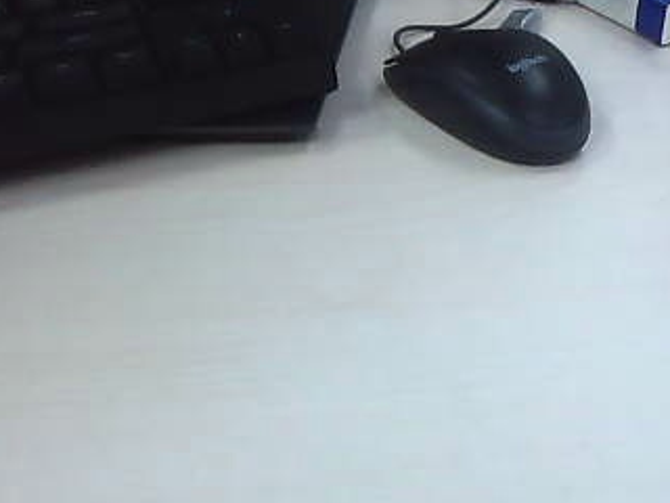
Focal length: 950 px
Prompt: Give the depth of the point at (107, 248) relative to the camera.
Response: roughly 14.3 in

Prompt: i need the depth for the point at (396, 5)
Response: roughly 21.2 in

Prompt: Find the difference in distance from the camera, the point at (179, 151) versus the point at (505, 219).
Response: roughly 2.2 in

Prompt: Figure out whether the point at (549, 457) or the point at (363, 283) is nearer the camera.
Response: the point at (549, 457)

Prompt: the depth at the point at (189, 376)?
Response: roughly 11.9 in

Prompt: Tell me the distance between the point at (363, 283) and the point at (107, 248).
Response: roughly 3.8 in

